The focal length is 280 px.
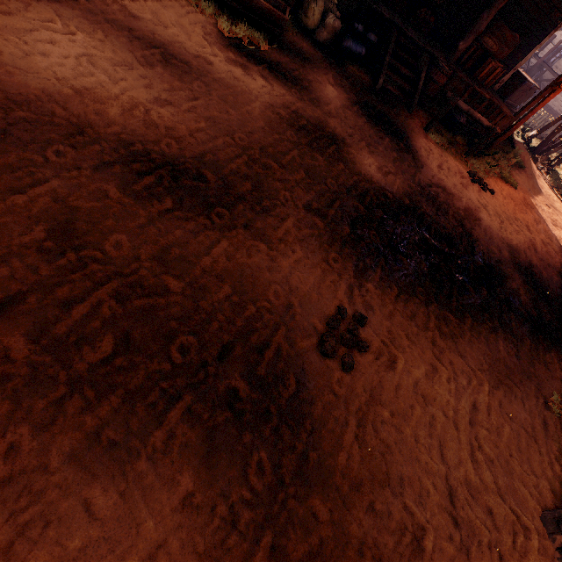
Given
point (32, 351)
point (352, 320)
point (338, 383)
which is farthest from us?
point (352, 320)

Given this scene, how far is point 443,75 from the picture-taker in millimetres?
7586

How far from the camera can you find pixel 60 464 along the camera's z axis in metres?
1.51

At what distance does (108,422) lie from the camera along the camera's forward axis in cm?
169

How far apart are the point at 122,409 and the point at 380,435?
208 cm

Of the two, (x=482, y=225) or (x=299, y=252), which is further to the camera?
(x=482, y=225)

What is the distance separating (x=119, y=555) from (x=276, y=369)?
137 cm

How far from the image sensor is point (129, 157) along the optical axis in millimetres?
2697

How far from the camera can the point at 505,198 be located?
7.84 m

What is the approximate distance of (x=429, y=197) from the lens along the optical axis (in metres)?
5.51

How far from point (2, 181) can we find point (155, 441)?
217 cm

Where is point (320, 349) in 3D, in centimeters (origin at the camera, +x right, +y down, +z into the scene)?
(37, 64, 262)

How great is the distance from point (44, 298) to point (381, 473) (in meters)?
2.83

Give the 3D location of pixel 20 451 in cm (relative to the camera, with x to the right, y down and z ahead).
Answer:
(-137, 90, 147)

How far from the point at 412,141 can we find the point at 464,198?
5.77 ft

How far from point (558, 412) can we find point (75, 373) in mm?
5727

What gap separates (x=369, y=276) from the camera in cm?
348

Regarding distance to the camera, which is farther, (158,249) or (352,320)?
(352,320)

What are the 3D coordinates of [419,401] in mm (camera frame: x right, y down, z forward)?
(1405, 1227, 2855)

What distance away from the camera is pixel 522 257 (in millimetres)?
6195

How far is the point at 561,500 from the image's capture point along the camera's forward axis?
312cm

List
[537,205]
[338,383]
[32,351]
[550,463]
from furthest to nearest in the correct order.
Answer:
[537,205] > [550,463] > [338,383] > [32,351]
